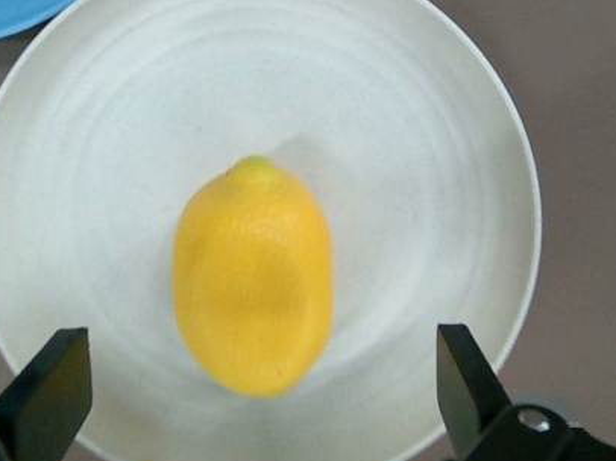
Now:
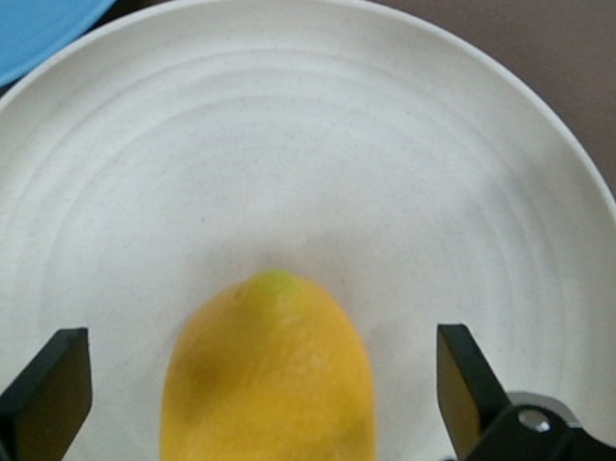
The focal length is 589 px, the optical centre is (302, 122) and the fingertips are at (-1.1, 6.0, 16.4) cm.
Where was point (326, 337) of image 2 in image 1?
[294, 203]
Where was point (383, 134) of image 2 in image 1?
[339, 58]
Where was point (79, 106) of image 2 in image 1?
[99, 40]
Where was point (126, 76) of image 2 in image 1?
[136, 15]
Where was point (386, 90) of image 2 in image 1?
[341, 23]
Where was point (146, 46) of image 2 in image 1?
out of view
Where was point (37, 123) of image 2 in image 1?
[66, 53]
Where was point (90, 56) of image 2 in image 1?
out of view
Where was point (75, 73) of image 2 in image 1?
[96, 12]
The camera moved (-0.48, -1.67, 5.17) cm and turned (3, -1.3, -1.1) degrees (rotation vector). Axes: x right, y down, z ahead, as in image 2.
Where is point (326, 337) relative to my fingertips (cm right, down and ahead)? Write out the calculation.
Same point in image 1: (294, 203)
Lens distortion: small
Corrected for the turn = (294, 203) rotated by (-3, 1.3, 1.1) degrees = (305, 235)
Disparity in y = 235 - 337 = -102 px
Pixels from centre = 235 - 122 = 113 px
Depth = (focal length × move down - pixels from centre × move ahead) / disparity = (589 × (-1.67) - 113 × 5.17) / (-102) = (-983.63 - 584.21) / (-102) = -1567.84 / (-102) = 15.4 cm
Right of the camera = (x - centre x) × depth / focal length = (326 - 302) × 15.4 / 589 = 0.6 cm
Down from the camera = (y - centre y) × depth / focal length = (337 - 122) × 15.4 / 589 = 5.6 cm
From the fingertips = (right, down, depth) - fingertips = (0.6, 5.6, 15.4) - (-1.1, 6.0, 16.4) = (1.7, -0.4, -1.0) cm
If I closed now, would that point be between the fingertips? yes
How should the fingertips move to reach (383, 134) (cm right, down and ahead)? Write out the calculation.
Same point in image 1: (339, 58)
Lens distortion: small
Corrected for the turn = (339, 58) rotated by (-3, 1.3, 1.1) degrees = (353, 90)
Disparity in y = 90 - 134 = -44 px
Pixels from centre = 90 - 122 = -32 px
Depth = (focal length × move down - pixels from centre × move ahead) / disparity = (589 × (-1.67) - (-32) × 5.17) / (-44) = (-983.63 - (-165.44)) / (-44) = -818.19 / (-44) = 18.6 cm
Right of the camera = (x - centre x) × depth / focal length = (383 - 302) × 18.6 / 589 = 2.6 cm
Down from the camera = (y - centre y) × depth / focal length = (134 - 122) × 18.6 / 589 = 0.4 cm
From the fingertips = (right, down, depth) - fingertips = (2.6, 0.4, 18.6) - (-1.1, 6.0, 16.4) = (3.7, -5.6, 2.2) cm
If I closed now, would that point be between the fingertips? no
